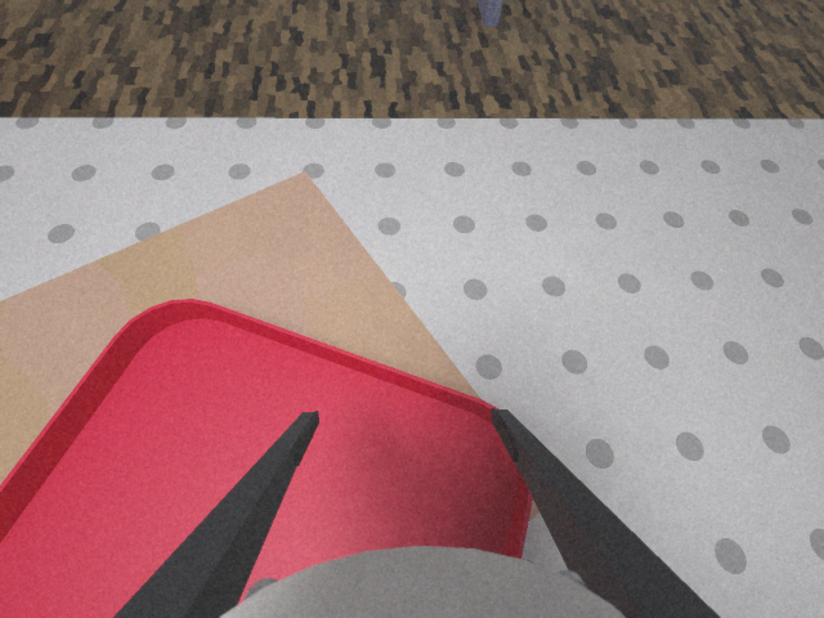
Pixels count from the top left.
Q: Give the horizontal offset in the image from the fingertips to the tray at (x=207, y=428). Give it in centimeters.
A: left 10.4cm
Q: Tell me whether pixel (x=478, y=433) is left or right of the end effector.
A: right
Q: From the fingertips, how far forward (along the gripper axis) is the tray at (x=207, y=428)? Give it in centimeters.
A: 6.5cm
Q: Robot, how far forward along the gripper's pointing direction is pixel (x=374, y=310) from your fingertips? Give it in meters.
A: 0.112m
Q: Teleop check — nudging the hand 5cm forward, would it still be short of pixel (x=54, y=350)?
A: yes
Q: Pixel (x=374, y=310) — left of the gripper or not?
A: yes
